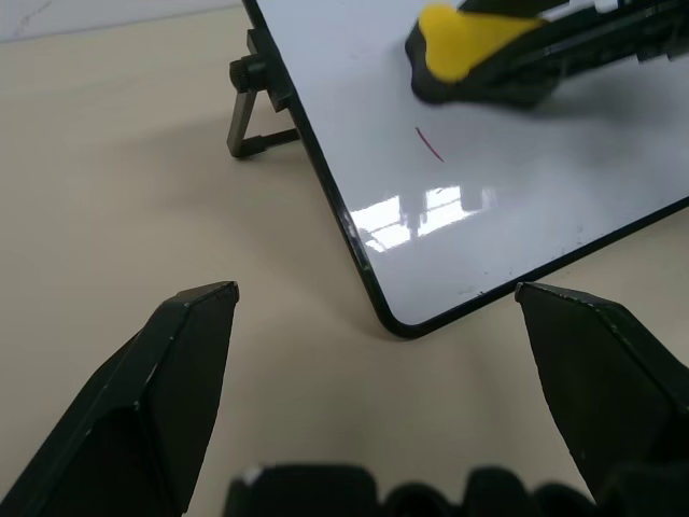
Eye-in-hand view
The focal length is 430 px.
Please tell me whether the point at <585, 191> or the eraser at <474, 44> is farther from the camera. Reply in plain English.
=> The point at <585, 191> is deeper.
dist the eraser at <474, 44> to the point at <544, 131> (centimetres)? Reply in plain English.
=> It comes to 6.1 centimetres.
Okay, the point at <218, 394> versus the point at <389, 85>: which one's closer to the camera? Reply in plain English.
=> The point at <218, 394> is closer to the camera.
Could you work out the distance between the point at <201, 450> and the point at <389, 85> (centimetres)? Reply in plain English.
=> About 16.9 centimetres.
In terms of depth, which comes first from the camera: the point at <463, 179> or the point at <201, 450>? Reply in plain English.
=> The point at <201, 450> is the nearer one.
Estimate, in the real 3D scene, the distance from the point at <585, 191> to the point at <218, 394>. Use centimetres. Reply in plain English.
=> They're about 19.4 centimetres apart.
